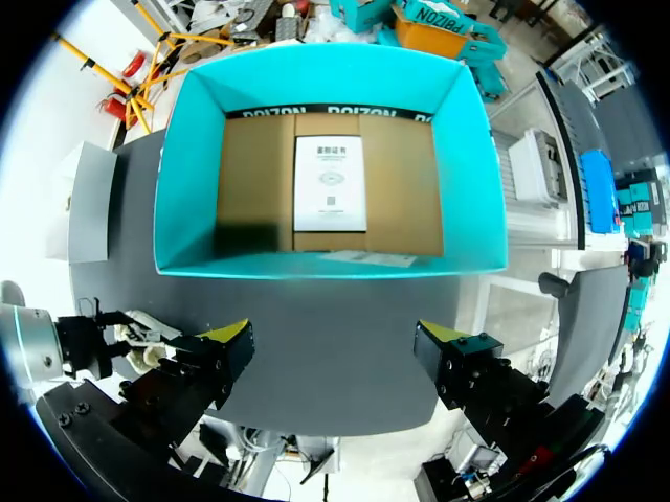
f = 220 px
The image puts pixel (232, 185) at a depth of 13 in.
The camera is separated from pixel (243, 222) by 13 in.
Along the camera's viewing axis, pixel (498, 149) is 39 in out.
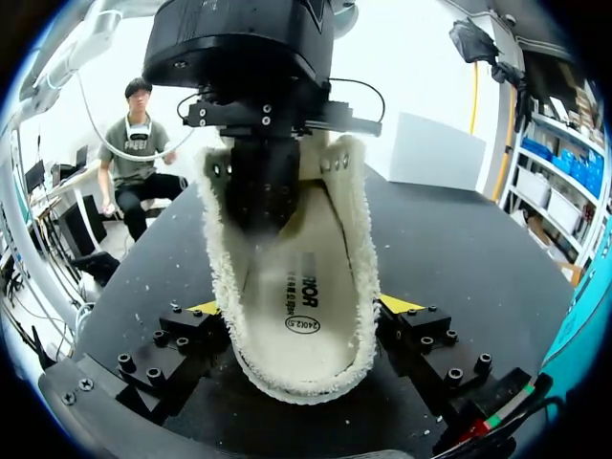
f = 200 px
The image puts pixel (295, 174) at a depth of 5 in.
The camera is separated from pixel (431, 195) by 13 in.
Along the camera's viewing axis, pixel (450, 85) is 39 in out.
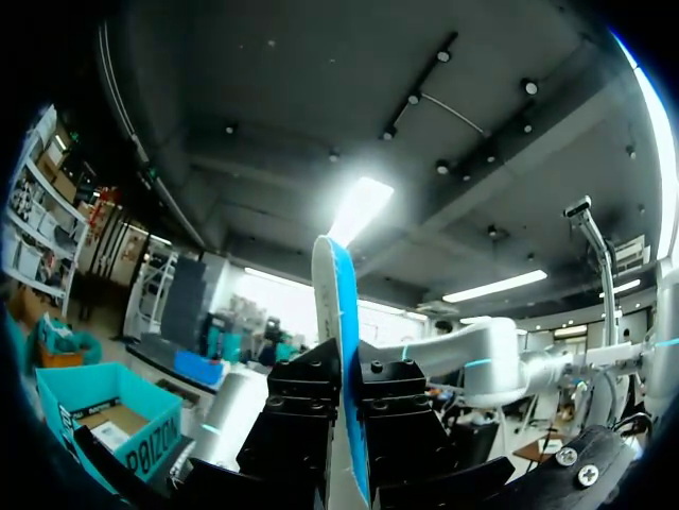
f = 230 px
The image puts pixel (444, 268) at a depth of 134 in.
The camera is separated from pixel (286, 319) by 168 in.
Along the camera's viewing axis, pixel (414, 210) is 100 in out.
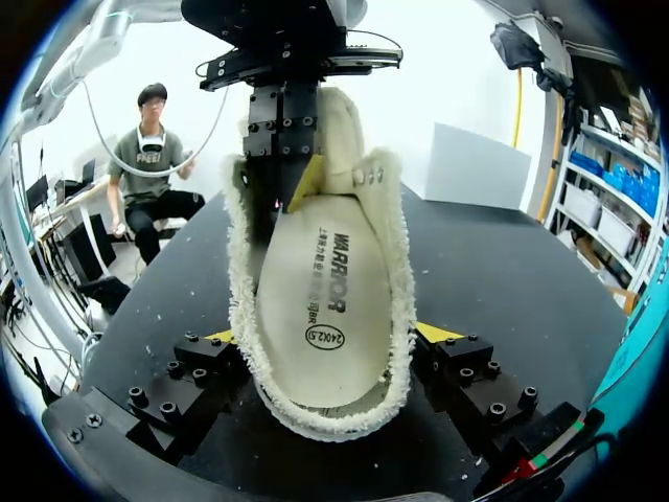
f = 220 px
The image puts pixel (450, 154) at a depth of 13 in.
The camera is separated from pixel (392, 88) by 43 in.
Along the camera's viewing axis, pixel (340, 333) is 4 in out.
